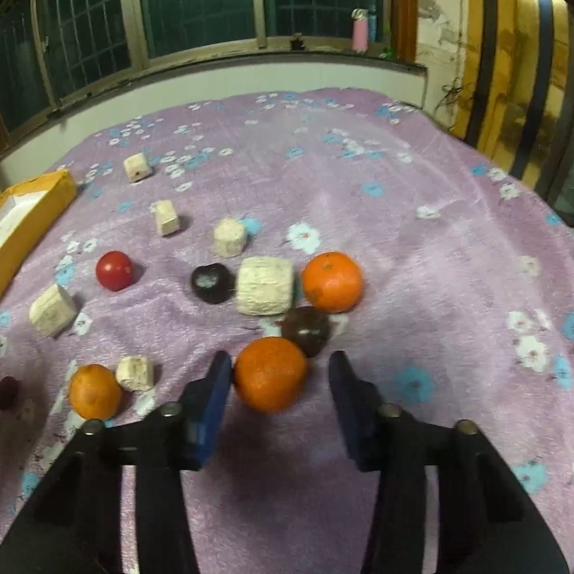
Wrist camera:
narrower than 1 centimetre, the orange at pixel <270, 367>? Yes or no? No
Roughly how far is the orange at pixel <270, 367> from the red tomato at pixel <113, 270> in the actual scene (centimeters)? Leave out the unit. 12.9
